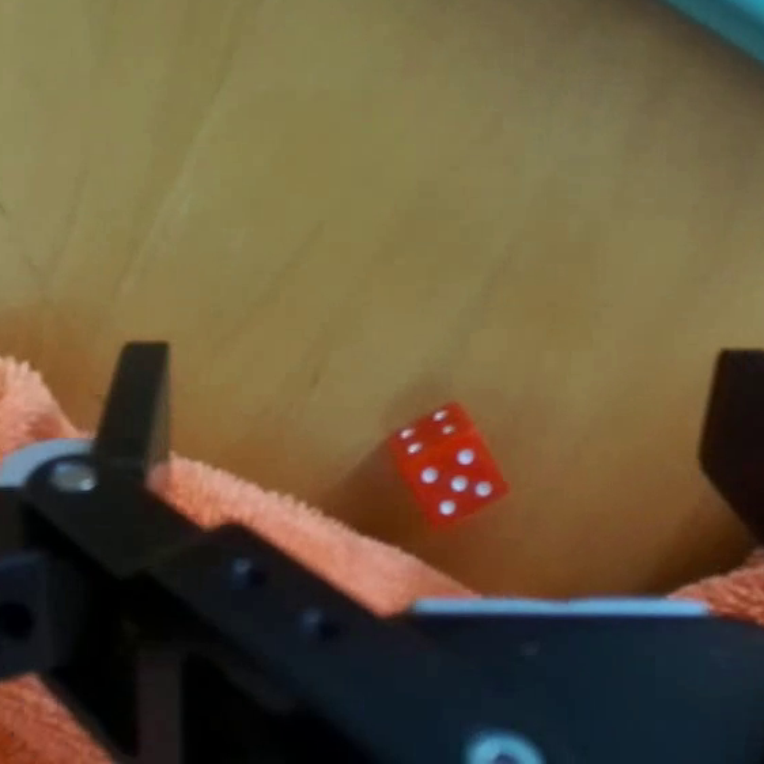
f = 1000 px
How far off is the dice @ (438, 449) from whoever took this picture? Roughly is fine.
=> 19 cm
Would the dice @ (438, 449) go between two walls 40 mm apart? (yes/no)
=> Yes
